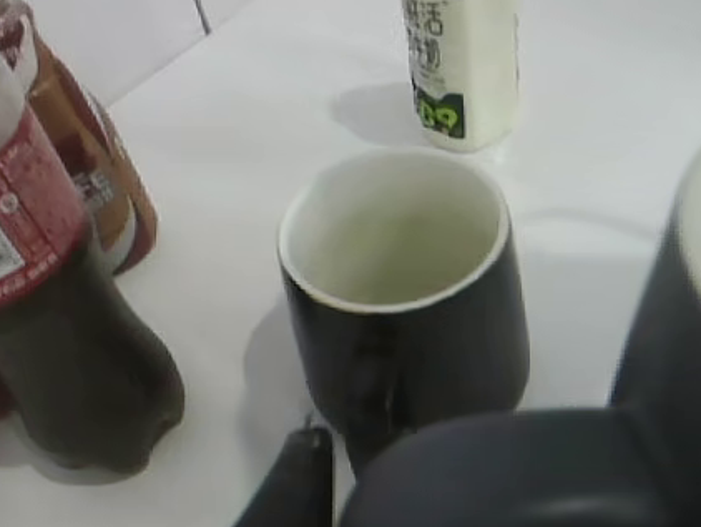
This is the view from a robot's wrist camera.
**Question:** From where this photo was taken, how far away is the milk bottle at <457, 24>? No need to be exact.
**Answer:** 15 inches

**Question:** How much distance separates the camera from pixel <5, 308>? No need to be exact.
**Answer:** 10 inches

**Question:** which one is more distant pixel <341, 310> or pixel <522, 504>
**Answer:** pixel <341, 310>

